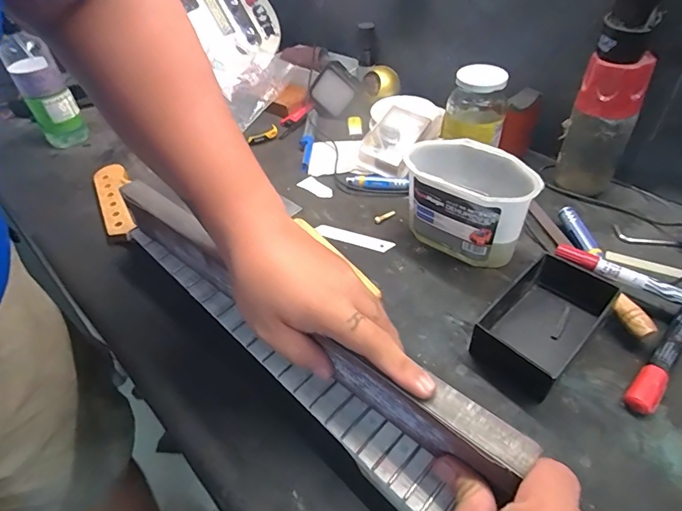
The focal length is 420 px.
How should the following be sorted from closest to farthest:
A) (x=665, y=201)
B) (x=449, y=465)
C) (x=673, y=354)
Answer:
1. (x=449, y=465)
2. (x=673, y=354)
3. (x=665, y=201)

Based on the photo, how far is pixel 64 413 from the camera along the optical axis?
50.1cm

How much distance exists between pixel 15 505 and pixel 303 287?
0.527m

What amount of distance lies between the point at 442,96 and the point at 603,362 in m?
0.495

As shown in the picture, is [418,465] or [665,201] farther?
[665,201]

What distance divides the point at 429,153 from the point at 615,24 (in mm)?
227

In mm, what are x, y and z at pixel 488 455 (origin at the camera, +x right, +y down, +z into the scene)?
(89, 120, 254)

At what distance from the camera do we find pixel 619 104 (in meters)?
0.467

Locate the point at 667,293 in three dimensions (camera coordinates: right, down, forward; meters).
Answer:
(0.304, 0.036, 0.395)

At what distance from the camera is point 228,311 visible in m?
0.412

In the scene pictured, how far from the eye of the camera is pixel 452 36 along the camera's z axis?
64.1 centimetres

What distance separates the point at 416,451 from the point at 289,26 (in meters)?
0.915

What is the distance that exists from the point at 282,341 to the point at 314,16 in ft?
2.596

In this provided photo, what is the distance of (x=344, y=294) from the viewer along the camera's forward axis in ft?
1.018

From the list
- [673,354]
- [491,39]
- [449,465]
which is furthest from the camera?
[491,39]

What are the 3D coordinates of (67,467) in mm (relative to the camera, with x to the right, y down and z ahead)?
(-337, 261, 523)

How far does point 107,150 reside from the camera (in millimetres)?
726

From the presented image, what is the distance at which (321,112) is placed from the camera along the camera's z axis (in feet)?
2.449

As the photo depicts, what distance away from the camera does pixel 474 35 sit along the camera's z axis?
61.9 centimetres

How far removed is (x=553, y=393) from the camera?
1.186 ft

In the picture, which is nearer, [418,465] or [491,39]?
[418,465]

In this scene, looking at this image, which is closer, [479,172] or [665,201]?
[479,172]
